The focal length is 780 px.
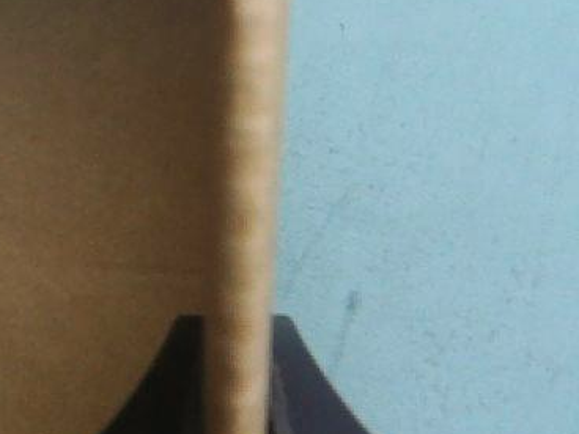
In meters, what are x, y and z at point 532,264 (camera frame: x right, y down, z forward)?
(0.119, 0.023, 0.399)

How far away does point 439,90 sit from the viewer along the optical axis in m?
0.413

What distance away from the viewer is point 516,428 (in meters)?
0.381

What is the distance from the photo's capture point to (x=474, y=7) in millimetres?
426

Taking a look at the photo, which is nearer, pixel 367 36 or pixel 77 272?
pixel 77 272

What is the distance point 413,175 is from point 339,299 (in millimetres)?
75

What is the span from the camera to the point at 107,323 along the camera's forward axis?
172 mm

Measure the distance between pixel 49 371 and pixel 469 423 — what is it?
0.830 ft

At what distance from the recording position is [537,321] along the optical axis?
1.291ft

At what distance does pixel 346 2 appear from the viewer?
0.418 meters

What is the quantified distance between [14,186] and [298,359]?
0.087 meters

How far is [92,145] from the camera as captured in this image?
0.160 m

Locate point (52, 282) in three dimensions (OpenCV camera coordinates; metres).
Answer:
(-0.052, 0.014, 0.169)

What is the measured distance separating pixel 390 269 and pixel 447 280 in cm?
2.8

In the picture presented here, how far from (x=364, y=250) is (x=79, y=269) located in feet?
0.778

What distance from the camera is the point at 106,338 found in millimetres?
173

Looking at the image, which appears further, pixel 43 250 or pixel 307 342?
pixel 307 342

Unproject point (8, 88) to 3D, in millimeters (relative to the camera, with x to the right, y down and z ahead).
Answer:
(-58, -27, 156)

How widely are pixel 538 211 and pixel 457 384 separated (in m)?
0.097

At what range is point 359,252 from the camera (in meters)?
0.390

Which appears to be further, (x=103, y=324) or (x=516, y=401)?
(x=516, y=401)
